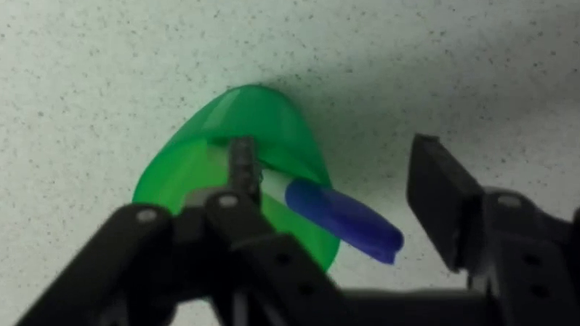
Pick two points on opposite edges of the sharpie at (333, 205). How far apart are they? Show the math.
Physical size ≈ 1.3 cm
Endpoints: (321, 226), (340, 193)
Size in pixels = sqrt((340 - 321)^2 + (226 - 193)^2) = 38 px
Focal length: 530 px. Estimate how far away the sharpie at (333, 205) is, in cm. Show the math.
Distance from the camera = focal length * physical size / size in pixels = 530 * 1.3 / 38 = 18.1 cm
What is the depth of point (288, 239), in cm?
10.3
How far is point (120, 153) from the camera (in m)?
0.291
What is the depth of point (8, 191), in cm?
31.1
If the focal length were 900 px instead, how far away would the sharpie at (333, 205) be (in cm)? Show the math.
Distance from the camera = focal length * physical size / size in pixels = 900 * 1.3 / 38 = 30.8 cm
